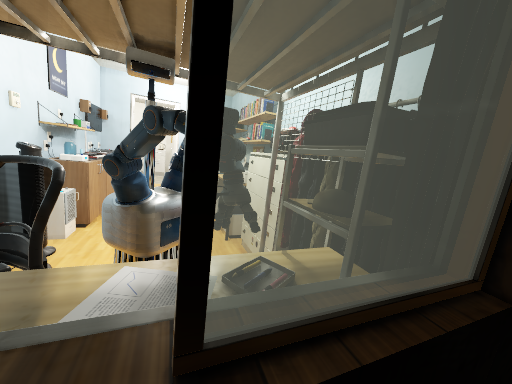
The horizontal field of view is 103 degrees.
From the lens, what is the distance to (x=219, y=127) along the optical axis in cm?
16.5

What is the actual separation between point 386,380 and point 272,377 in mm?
167

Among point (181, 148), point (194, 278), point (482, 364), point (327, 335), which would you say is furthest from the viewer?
point (181, 148)

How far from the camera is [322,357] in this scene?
0.782 feet

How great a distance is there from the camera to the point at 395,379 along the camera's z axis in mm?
271

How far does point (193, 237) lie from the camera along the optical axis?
176 millimetres

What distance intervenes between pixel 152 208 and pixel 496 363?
1126 mm

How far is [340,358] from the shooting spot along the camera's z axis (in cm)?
24.0

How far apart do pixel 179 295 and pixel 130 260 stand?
3.369ft

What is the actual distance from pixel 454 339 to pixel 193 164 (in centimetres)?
46.1

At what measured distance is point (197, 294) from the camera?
0.188 m

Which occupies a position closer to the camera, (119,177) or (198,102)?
(198,102)

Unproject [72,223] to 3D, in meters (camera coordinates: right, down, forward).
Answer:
(-2.082, 0.357, 2.327)

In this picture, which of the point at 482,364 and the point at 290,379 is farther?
the point at 482,364

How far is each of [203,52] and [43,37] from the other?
1.334m

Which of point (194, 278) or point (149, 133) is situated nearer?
point (194, 278)

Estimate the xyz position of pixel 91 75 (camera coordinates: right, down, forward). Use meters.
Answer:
(-2.817, -1.995, 3.512)

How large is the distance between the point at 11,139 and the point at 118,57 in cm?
166.0

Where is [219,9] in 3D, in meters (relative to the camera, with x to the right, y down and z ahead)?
(-0.026, -0.132, 0.148)

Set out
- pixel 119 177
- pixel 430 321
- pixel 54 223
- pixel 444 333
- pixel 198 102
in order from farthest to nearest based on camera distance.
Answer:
pixel 54 223
pixel 119 177
pixel 430 321
pixel 444 333
pixel 198 102

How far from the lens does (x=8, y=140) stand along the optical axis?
1797 millimetres

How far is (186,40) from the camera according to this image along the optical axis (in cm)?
84.6

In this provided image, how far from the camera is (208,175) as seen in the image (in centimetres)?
17.0
